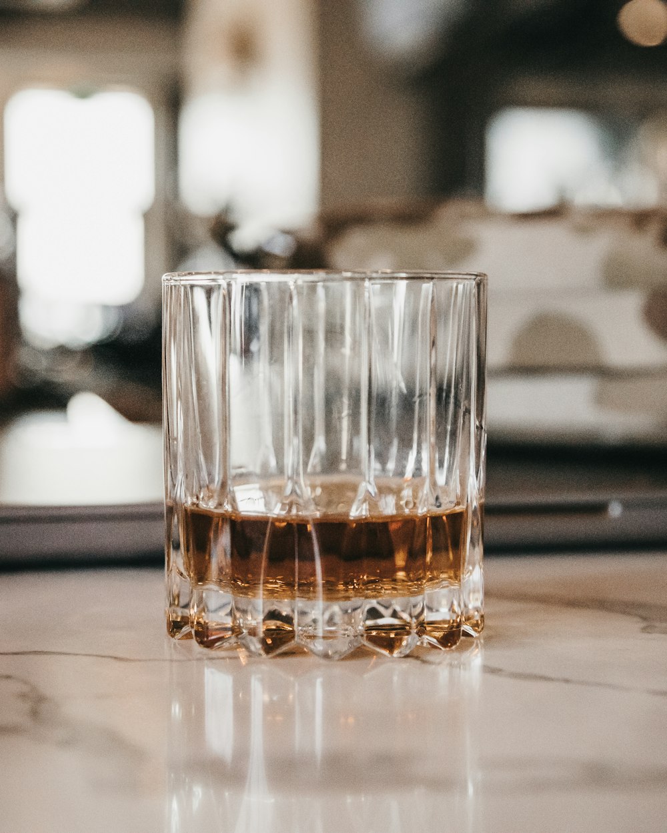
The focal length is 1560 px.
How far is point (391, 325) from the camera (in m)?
0.388
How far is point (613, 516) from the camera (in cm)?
49.9
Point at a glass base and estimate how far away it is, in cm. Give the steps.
Location: (319, 622)
Opposite edges: (167, 617), (482, 625)
Size in pixels = sqrt((482 - 167)**2 + (625 - 617)**2) = 315 px
True size ~ 7.6 cm
Depth = focal length * true size / size in pixels = 1560 * 7.6 / 315 = 37.6 cm
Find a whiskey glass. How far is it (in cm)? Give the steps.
Location: (323, 460)
Opposite edges: (323, 273), (326, 656)
Size in pixels = sqrt((326 - 323)**2 + (656 - 273)**2) = 383 px
True size ~ 9.6 cm
Depth = focal length * true size / size in pixels = 1560 * 9.6 / 383 = 39.1 cm
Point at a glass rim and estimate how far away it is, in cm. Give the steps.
Location: (317, 276)
Opposite edges: (162, 278), (484, 276)
Size in pixels = sqrt((484 - 162)**2 + (278 - 276)**2) = 322 px
True size ~ 7.9 cm
Depth = focal length * true size / size in pixels = 1560 * 7.9 / 322 = 38.3 cm
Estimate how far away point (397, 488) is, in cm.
39.5
